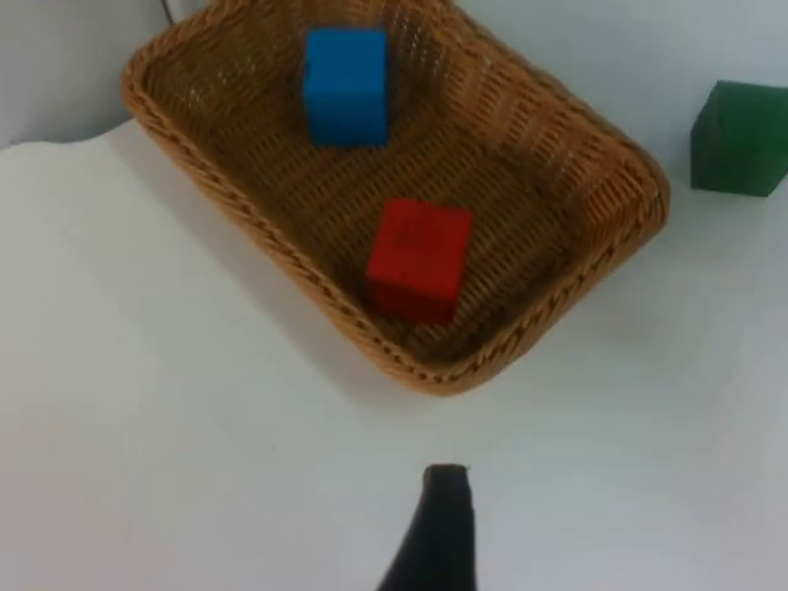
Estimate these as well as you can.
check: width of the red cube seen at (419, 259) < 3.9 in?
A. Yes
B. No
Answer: A. Yes
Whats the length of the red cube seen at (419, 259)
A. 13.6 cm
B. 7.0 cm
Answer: B. 7.0 cm
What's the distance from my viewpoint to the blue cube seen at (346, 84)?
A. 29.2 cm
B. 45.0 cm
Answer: B. 45.0 cm
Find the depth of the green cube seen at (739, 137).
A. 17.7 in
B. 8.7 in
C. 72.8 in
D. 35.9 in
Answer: A. 17.7 in
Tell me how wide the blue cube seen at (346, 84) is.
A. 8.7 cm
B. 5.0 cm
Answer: B. 5.0 cm
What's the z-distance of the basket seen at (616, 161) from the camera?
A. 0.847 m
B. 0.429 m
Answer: B. 0.429 m
